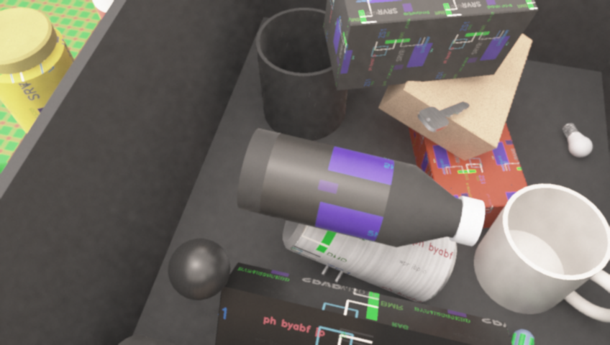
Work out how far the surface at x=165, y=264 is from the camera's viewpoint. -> 44.9 cm
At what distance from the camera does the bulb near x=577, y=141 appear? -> 49.5 cm
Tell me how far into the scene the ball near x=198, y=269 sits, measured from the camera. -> 31.8 cm
